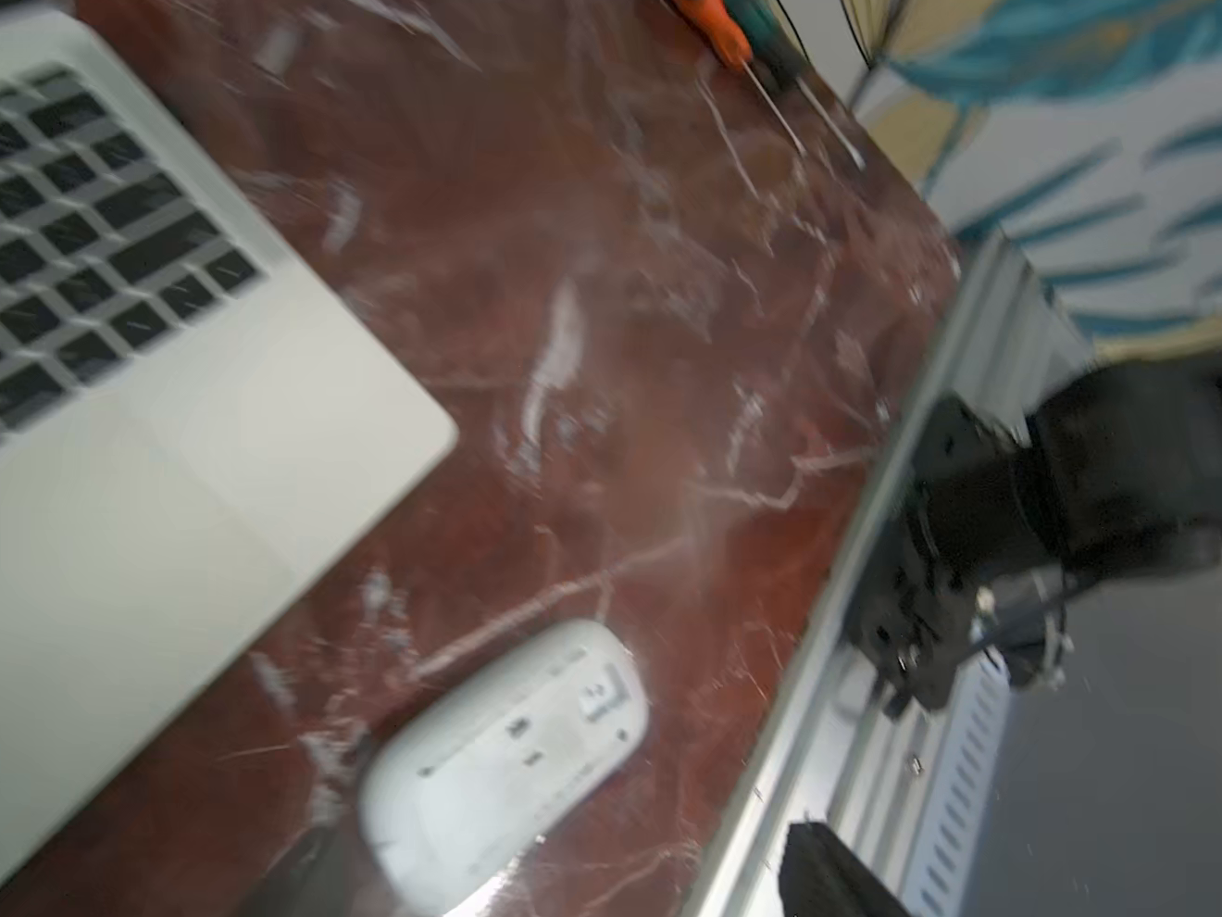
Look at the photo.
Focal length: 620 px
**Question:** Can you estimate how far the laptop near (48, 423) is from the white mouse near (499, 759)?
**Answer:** 178 millimeters

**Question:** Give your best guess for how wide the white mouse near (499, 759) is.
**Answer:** 56 millimeters

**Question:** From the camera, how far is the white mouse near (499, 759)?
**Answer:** 212 millimeters

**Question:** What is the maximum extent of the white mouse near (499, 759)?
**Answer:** 110 millimeters

